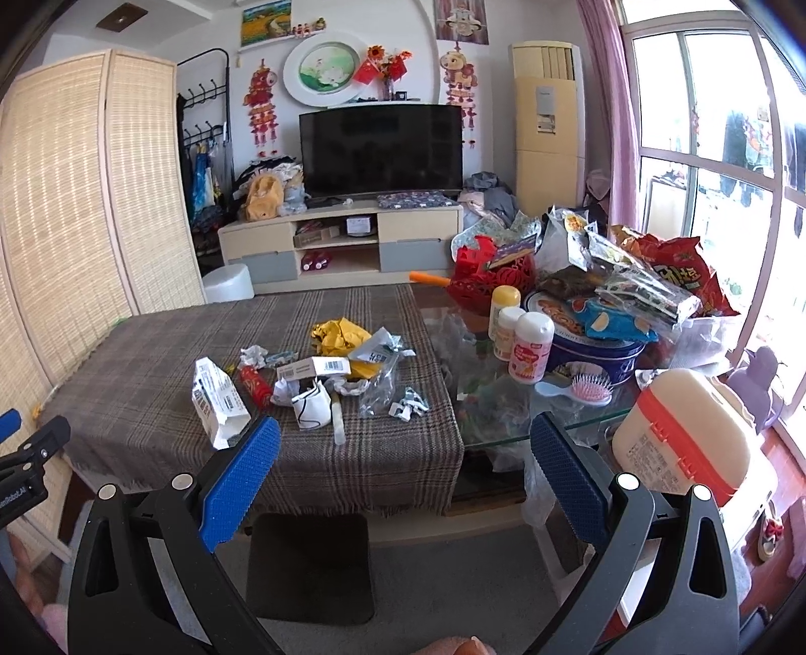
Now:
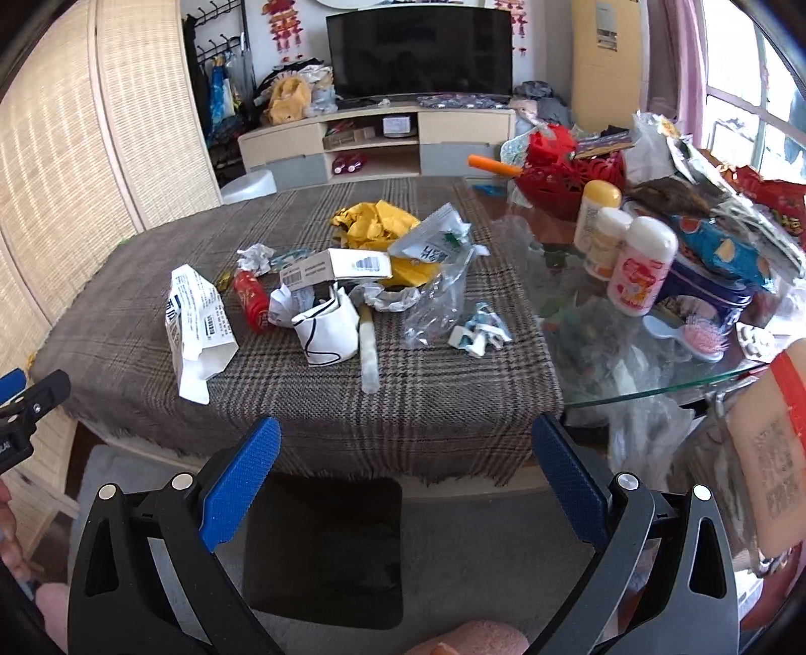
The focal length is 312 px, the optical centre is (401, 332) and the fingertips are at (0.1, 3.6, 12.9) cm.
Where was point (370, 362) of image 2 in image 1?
[339, 426]
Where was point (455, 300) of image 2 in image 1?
[392, 386]
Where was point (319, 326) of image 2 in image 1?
[307, 404]
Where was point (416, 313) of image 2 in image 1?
[367, 396]
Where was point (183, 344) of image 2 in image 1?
[215, 413]
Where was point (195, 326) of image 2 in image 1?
[218, 402]
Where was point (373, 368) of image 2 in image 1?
[341, 429]
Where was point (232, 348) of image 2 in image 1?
[247, 418]
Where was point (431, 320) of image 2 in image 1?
[376, 399]
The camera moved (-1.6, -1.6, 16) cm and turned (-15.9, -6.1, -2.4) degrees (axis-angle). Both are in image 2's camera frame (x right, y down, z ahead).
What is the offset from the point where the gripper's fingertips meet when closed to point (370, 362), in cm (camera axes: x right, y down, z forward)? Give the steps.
Same point in image 1: (339, 426)
Lens distortion: too large to triangulate
Depth by eye ≈ 25.3 cm
Right of the camera = (x - centre x) · depth / focal length = (370 - 401) · 25.3 / 312 = -2.5 cm
Down from the camera = (y - centre y) · depth / focal length = (362 - 332) · 25.3 / 312 = 2.4 cm
From the fingertips = (right, down, depth) - fingertips = (-2.5, 2.4, 25.3) - (0.1, 3.6, 12.9) = (-2.6, -1.2, 12.4) cm
Would the fingertips close on that exact spot? no
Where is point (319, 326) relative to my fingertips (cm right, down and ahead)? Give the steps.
Same point in image 1: (307, 404)
Lens distortion: too large to triangulate
Depth by eye ≈ 23.0 cm
Right of the camera ≈ -6.3 cm
Down from the camera ≈ -0.5 cm
From the fingertips = (right, down, depth) - fingertips = (-6.3, -0.5, 23.0) - (0.1, 3.6, 12.9) = (-6.4, -4.1, 10.1) cm
Would the fingertips close on that exact spot? no
